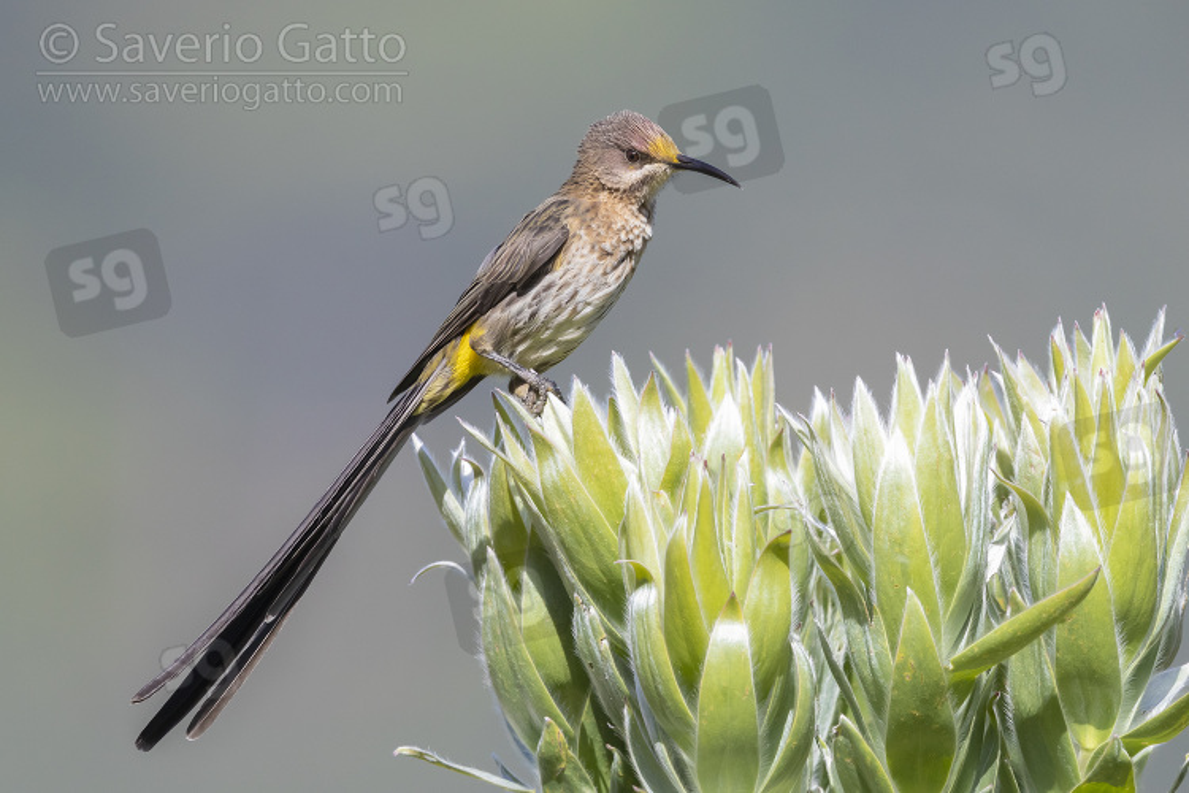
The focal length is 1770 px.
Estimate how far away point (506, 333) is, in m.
0.66
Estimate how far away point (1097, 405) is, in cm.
40.9
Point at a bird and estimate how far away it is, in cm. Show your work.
Pixel: (455, 359)
Edges: (141, 749), (665, 135)
Size in the image = sqrt((665 - 141)^2 + (749 - 135)^2) = 807 px
Physical size ≈ 30.0 cm
Depth = focal length * physical size / size in the image = 1770 * 30.0 / 807 = 65.8 cm
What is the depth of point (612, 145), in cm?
72.1
